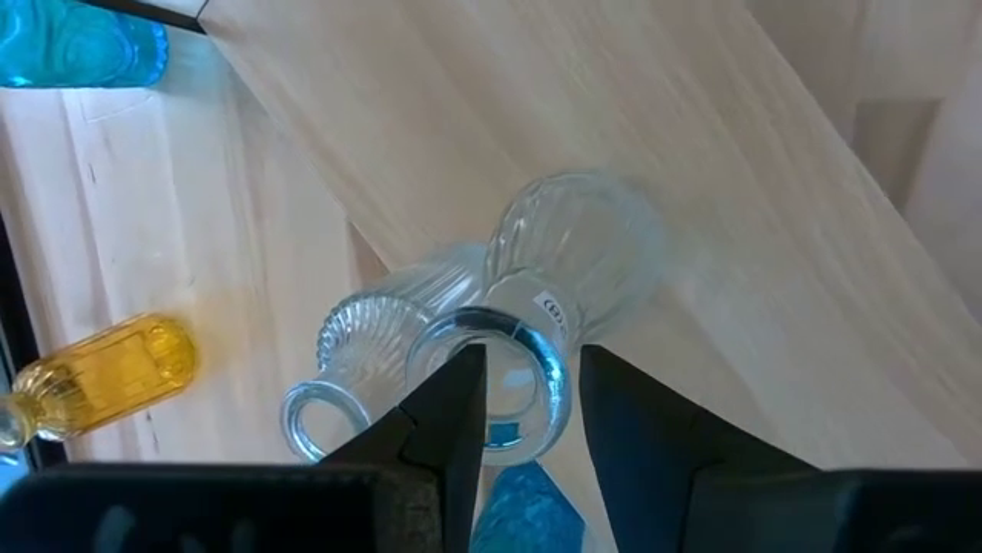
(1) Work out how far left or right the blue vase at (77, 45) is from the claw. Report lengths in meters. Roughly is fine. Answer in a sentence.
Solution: Lining my fingers up with the blue vase at (77, 45) takes a sideways move of 0.24 m left.
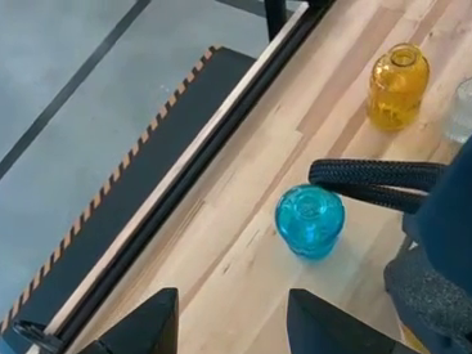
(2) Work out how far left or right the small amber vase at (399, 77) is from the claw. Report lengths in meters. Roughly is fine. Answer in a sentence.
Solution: Lining my fingers up with the small amber vase at (399, 77) takes a sideways move of 0.20 m right.
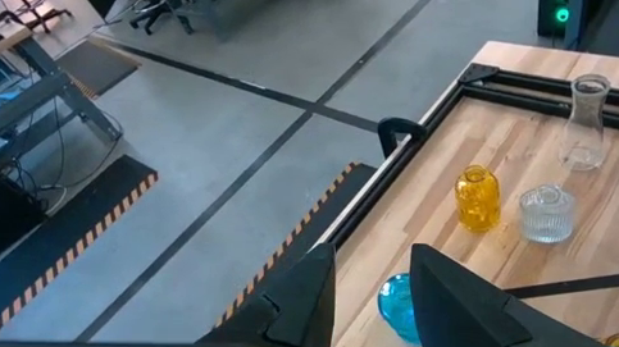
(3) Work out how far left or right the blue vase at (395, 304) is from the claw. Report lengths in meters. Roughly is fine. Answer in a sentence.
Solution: Lining my fingers up with the blue vase at (395, 304) takes a sideways move of 0.05 m right.
